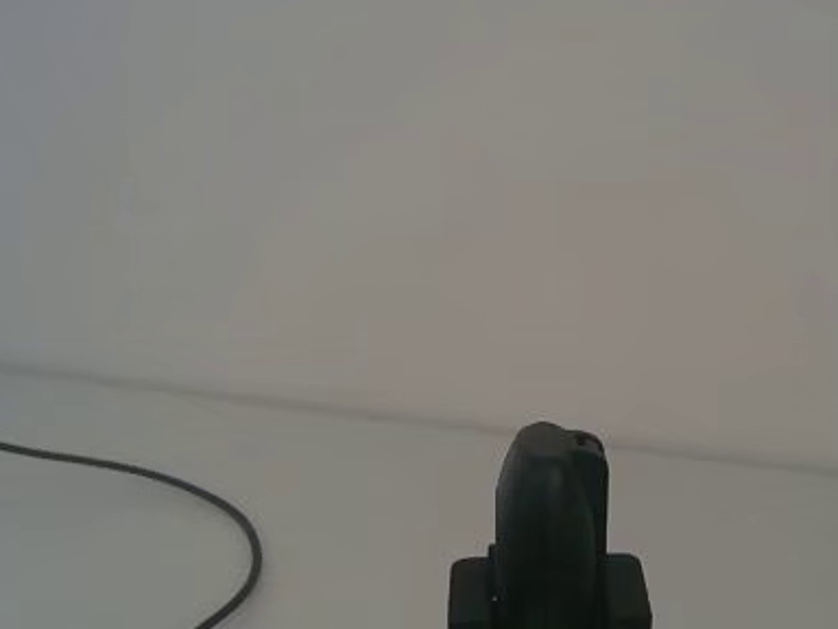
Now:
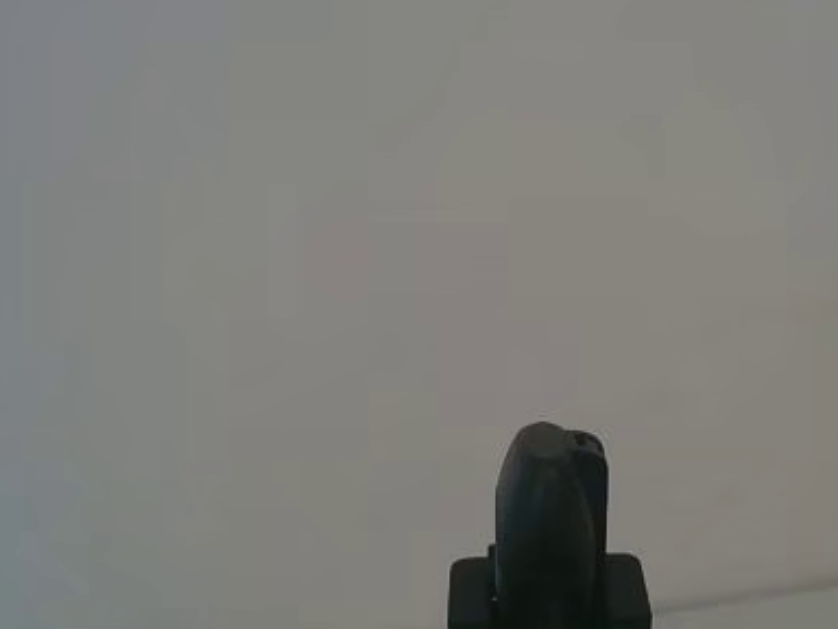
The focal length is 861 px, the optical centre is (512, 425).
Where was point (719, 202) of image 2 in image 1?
[600, 53]
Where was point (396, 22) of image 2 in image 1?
out of view
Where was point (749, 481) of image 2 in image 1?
[547, 320]
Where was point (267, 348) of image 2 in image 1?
[161, 43]
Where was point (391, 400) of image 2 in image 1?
[261, 136]
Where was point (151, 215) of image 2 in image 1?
out of view
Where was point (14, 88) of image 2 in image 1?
out of view
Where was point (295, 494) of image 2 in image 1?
[144, 199]
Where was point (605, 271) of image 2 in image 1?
[486, 81]
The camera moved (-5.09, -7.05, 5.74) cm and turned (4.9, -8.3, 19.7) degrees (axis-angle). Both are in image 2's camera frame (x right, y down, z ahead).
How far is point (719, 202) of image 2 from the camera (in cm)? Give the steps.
Match in image 1: (600, 53)
Lens distortion: small
Without the rotation = (600, 53) rotated by (-4.9, 8.3, -19.7) degrees = (604, 103)
Parallax in x = 604 - 719 = -115 px
Pixels from centre = 604 - 512 = 92 px
Depth = (focal length * move right - pixels from centre * move ahead) / parallax = (861 * (-5.09) - 92 * 5.74) / (-115) = (-4382.49 - 528.08) / (-115) = -4910.57 / (-115) = 42.7 cm
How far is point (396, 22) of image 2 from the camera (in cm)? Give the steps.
Match in image 1: out of view, so can't triangulate
Estimated depth ≈ 42.7 cm
